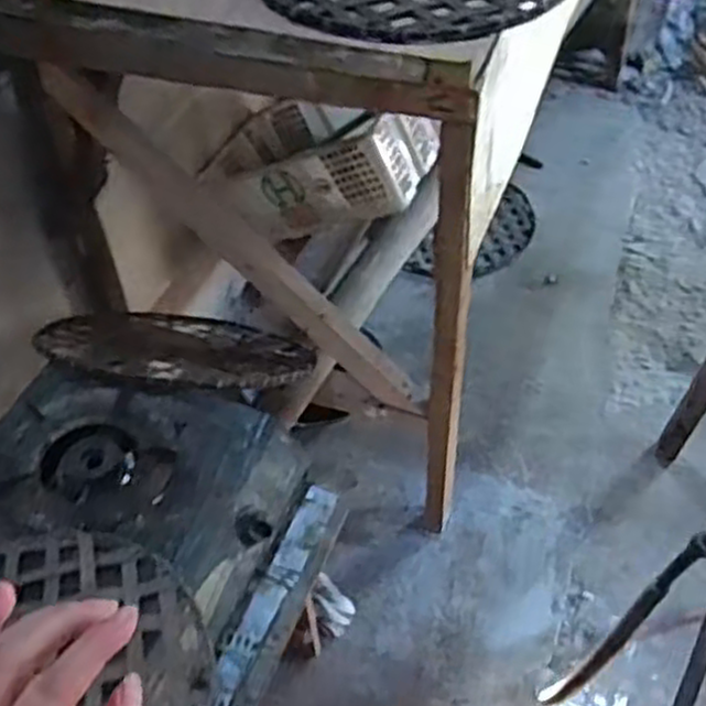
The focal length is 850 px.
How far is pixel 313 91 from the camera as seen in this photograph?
3.229 ft

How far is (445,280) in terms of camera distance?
3.637ft

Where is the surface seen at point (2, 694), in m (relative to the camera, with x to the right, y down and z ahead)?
(-0.133, 0.129, 0.310)

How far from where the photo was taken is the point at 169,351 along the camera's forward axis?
1.275m

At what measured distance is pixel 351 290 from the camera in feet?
4.999

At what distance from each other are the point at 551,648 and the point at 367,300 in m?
0.689

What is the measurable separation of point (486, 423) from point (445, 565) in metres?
0.358

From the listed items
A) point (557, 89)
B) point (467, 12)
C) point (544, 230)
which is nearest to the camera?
point (467, 12)

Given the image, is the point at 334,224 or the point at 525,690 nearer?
the point at 525,690

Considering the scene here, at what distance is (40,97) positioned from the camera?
120.0 centimetres

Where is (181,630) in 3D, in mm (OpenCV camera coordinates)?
(-183, 296, 880)

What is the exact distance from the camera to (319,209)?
1.609m

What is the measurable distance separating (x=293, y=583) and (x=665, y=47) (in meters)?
2.292

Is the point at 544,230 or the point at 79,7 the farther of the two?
the point at 544,230

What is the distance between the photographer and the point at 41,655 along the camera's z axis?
319 mm

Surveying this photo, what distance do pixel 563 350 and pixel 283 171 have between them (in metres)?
0.755

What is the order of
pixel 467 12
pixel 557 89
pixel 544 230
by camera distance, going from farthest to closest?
pixel 557 89
pixel 544 230
pixel 467 12

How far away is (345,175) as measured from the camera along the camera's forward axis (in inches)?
61.66

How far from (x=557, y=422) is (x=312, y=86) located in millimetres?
1020

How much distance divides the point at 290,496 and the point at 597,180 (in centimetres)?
155.1

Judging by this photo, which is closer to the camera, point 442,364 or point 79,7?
point 79,7

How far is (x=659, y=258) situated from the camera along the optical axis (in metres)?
2.102

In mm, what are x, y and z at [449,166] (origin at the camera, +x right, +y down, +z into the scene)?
(113, -214, 1009)
